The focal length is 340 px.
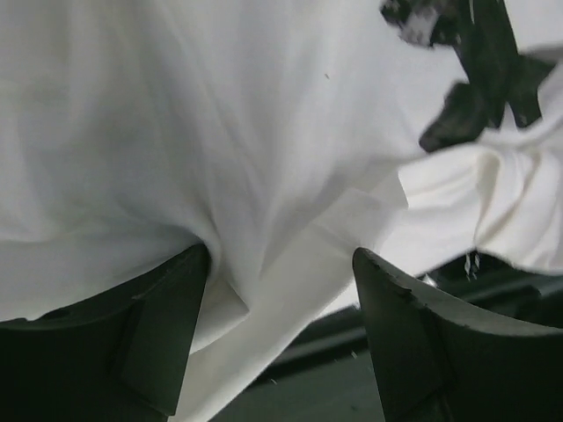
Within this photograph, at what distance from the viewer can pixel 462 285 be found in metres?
0.26

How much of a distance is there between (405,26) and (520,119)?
10.0 centimetres

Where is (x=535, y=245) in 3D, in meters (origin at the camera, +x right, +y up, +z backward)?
(0.178, -0.022, -0.239)

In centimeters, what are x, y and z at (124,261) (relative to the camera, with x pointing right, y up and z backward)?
(-6.4, -1.9, -13.8)

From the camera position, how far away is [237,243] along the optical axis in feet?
0.51

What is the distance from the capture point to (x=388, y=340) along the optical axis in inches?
4.31

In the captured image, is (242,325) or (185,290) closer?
(185,290)

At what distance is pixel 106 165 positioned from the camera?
0.423 ft

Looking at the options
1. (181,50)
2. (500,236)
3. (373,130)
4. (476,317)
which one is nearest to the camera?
(476,317)

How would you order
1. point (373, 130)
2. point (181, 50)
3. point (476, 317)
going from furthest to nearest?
1. point (373, 130)
2. point (181, 50)
3. point (476, 317)

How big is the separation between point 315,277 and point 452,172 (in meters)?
0.10

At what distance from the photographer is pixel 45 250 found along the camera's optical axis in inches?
5.10

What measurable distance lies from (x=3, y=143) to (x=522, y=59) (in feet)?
0.80

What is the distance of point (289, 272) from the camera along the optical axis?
171mm

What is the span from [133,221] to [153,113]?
44mm

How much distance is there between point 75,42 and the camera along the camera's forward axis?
0.11 meters

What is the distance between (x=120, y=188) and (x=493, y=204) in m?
0.21

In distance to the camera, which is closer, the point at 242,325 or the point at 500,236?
the point at 242,325

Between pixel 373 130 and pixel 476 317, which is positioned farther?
pixel 373 130

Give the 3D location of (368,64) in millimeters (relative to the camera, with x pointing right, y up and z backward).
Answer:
(39, 69, -157)

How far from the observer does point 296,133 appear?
0.498 feet

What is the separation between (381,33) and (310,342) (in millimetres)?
175

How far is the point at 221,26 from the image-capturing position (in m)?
0.12
